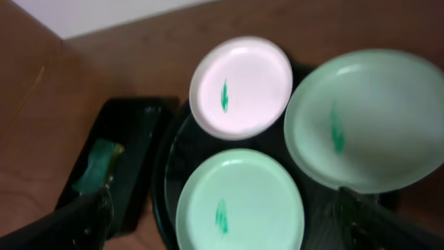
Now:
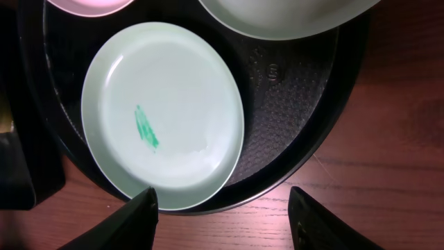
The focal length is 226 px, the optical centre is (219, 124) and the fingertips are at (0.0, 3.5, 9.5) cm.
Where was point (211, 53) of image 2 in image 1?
[289, 182]
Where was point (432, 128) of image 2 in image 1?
out of view
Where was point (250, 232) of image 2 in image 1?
out of view
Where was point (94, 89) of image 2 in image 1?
[197, 177]
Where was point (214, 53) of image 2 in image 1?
[291, 184]
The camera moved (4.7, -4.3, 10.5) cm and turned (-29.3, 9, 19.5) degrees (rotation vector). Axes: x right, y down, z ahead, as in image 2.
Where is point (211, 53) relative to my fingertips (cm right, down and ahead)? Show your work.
In image 1: (289, 182)
Lens distortion: small
With the camera's turn undone = (289, 182) rotated by (29.3, -9, -19.5) degrees = (248, 45)
Parallax in x = 248 − 211 = 37 px
Pixels from centre = 248 − 219 = 29 px
Depth = (focal length × move right − pixels from centre × move ahead) ÷ parallax = (226 × 4.7 − 29 × 10.5) ÷ 37 = (1062.2 − 304.5) ÷ 37 = 757.7 ÷ 37 = 20.5 cm
Right of the camera = (x − centre x) × depth ÷ focal length = (211 − 219) × 20.5 ÷ 226 = -0.7 cm
Down from the camera = (y − centre y) × depth ÷ focal length = (53 − 124) × 20.5 ÷ 226 = -6.4 cm
Offset = (right, down, depth) − fingertips = (-0.7, -6.4, 20.5) − (0.0, 3.5, 9.5) = (-0.7, -9.9, 11.0) cm
Between the fingers? no
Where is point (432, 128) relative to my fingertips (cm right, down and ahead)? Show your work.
In image 1: out of view, so can't triangulate
Estimated depth ≈ 16.8 cm
Right of the camera ≈ 16.0 cm
Down from the camera ≈ 0.3 cm
Offset = (right, down, depth) − fingertips = (16.0, 0.3, 16.8) − (0.0, 3.5, 9.5) = (16.0, -3.2, 7.3) cm
Between the fingers? no
